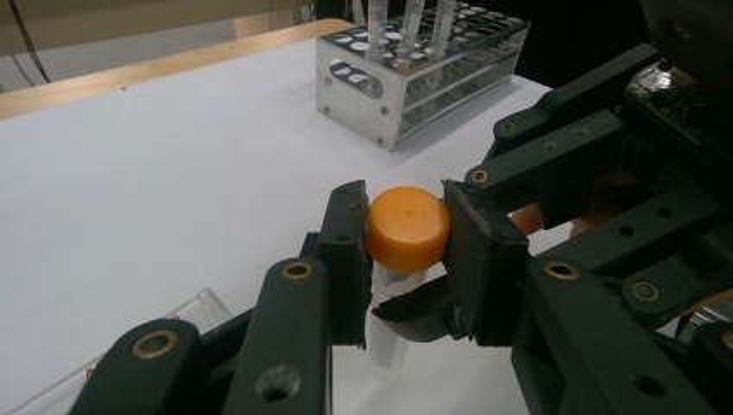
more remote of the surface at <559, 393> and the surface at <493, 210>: the surface at <493, 210>
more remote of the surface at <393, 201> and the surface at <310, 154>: the surface at <310, 154>
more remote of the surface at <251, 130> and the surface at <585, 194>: the surface at <251, 130>
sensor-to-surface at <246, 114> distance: 14 inches
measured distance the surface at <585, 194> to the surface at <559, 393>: 4 inches
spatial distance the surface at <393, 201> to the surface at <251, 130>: 11 inches
